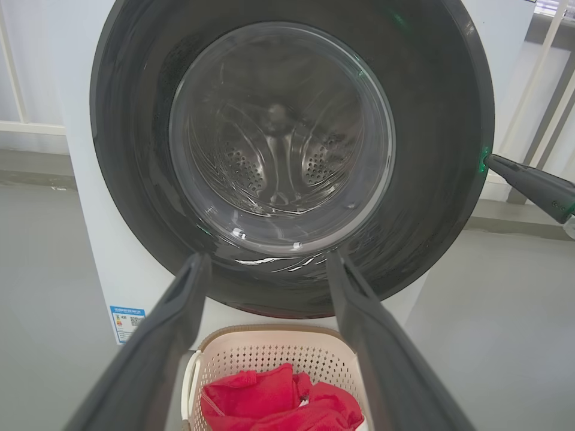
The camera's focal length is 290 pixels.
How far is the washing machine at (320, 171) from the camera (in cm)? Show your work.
Physical size: about 55.8 cm
Edge pixels: (74, 171), (484, 171)
Apparent size = 484 - 74 = 410 px
Depth = focal length * physical size / apparent size = 290 * 55.8 / 410 = 39.5 cm
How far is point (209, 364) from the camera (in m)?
0.538
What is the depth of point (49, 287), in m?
0.788
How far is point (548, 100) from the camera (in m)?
1.323
